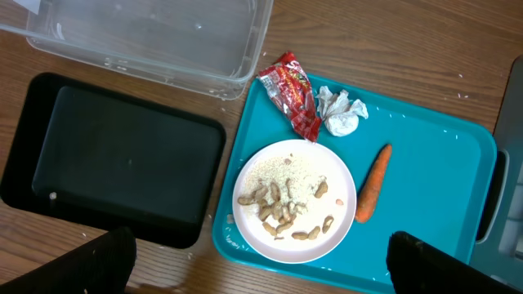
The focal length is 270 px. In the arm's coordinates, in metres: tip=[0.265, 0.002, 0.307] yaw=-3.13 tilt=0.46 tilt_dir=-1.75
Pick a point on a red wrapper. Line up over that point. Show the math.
Red wrapper: pixel (283, 78)
Going straight down, the gripper lands at: (242, 170)
Gap right in the image ≈ 0.059 m
Gap up in the image ≈ 0.133 m
Image right, in the arm's axes = (cos(yaw), sin(yaw)) = (cos(-3.13), sin(-3.13)) = (-1.000, -0.012)
Image up, in the arm's axes = (-sin(yaw), cos(yaw)) = (0.012, -1.000)
Move = gap right · image right + gap up · image up = 0.059 · (-1.000, -0.012) + 0.133 · (0.012, -1.000) = (-0.057, -0.134) m
Target = tip + move = (0.265, 0.002) + (-0.057, -0.134) = (0.208, -0.132) m
Length of the move = √((-0.057)² + (-0.134)²) = 0.146 m
Lined up to begin with (within 0.02 m)? 0.146 ≥ 0.02, so no
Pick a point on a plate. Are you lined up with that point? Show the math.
Plate: pixel (289, 250)
Going straight down, the gripper lands at: (242, 170)
Gap right in the image ≈ 0.074 m
Gap up in the image ≈ -0.124 m
Image right, in the arm's axes = (cos(yaw), sin(yaw)) = (cos(-3.13), sin(-3.13)) = (-1.000, -0.012)
Image up, in the arm's axes = (-sin(yaw), cos(yaw)) = (0.012, -1.000)
Move = gap right · image right + gap up · image up = 0.074 · (-1.000, -0.012) + (-0.124) · (0.012, -1.000) = (-0.075, 0.123) m
Target = tip + move = (0.265, 0.002) + (-0.075, 0.123) = (0.190, 0.125) m
Length of the move = √((-0.075)² + 0.123²) = 0.144 m
Lined up (within 0.02 m)? 0.144 ≥ 0.02, so no
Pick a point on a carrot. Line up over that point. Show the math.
Carrot: pixel (368, 200)
Going straight down, the gripper lands at: (242, 170)
Gap right in the image ≈ 0.188 m
Gap up in the image ≈ -0.044 m
Image right, in the arm's axes = (cos(yaw), sin(yaw)) = (cos(-3.13), sin(-3.13)) = (-1.000, -0.012)
Image up, in the arm's axes = (-sin(yaw), cos(yaw)) = (0.012, -1.000)
Move = gap right · image right + gap up · image up = 0.188 · (-1.000, -0.012) + (-0.044) · (0.012, -1.000) = (-0.189, 0.042) m
Target = tip + move = (0.265, 0.002) + (-0.189, 0.042) = (0.076, 0.044) m
Length of the move = √((-0.189)² + 0.042²) = 0.194 m
Lined up to begin with (within 0.02 m)? 0.194 ≥ 0.02, so no
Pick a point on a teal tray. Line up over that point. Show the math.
Teal tray: pixel (436, 182)
Going straight down, the gripper lands at: (242, 170)
Gap right in the image ≈ 0.318 m
Gap up in the image ≈ -0.021 m
Image right, in the arm's axes = (cos(yaw), sin(yaw)) = (cos(-3.13), sin(-3.13)) = (-1.000, -0.012)
Image up, in the arm's axes = (-sin(yaw), cos(yaw)) = (0.012, -1.000)
Move = gap right · image right + gap up · image up = 0.318 · (-1.000, -0.012) + (-0.021) · (0.012, -1.000) = (-0.318, 0.017) m
Target = tip + move = (0.265, 0.002) + (-0.318, 0.017) = (-0.053, 0.019) m
Length of the move = √((-0.318)² + 0.017²) = 0.318 m
Lined up to begin with (within 0.02 m)? 0.318 ≥ 0.02, so no
